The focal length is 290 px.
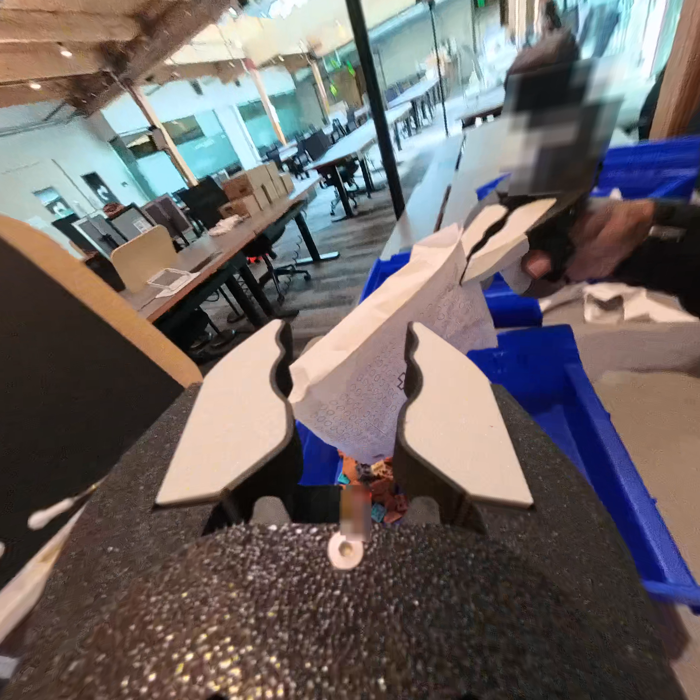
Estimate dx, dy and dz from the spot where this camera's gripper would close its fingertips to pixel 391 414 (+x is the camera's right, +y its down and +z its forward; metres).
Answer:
(0.035, 0.065, 0.101)

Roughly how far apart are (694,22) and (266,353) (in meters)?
1.649

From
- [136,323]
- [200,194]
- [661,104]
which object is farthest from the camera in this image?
[200,194]

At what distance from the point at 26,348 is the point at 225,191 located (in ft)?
8.921

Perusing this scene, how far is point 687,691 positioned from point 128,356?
0.467 meters

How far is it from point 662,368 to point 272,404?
0.452m

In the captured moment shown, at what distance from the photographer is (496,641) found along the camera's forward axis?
4.0cm

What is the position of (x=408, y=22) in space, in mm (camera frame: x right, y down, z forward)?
(965, -5443, 4875)

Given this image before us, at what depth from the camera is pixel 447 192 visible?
1.246 metres

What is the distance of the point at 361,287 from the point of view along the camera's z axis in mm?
2503

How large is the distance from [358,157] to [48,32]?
15.366 feet

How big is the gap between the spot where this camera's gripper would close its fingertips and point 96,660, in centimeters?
12.1

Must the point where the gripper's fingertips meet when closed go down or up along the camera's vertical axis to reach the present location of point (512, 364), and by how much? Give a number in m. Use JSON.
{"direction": "down", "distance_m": 0.028}

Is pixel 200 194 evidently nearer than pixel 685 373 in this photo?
No

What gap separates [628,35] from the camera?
348.7 centimetres

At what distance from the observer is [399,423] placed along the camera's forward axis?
0.077 m

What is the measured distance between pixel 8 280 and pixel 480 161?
1.735 metres

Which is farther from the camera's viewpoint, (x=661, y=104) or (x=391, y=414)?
(x=661, y=104)

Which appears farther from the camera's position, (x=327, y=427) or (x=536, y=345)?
(x=536, y=345)

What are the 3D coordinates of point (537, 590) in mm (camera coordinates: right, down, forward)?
(28, 36, 45)

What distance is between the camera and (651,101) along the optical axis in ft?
4.551

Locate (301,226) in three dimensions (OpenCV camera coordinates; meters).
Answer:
(-0.498, -1.267, 3.005)

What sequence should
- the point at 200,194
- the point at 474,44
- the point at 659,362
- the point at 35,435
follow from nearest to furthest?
the point at 35,435 < the point at 659,362 < the point at 200,194 < the point at 474,44

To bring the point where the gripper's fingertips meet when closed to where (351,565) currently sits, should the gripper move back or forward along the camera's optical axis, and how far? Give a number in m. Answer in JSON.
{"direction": "back", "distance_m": 0.094}

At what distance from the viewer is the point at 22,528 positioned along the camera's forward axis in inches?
8.20

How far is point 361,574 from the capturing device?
0.152 ft

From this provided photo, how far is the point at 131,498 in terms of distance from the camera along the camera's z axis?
0.060 m
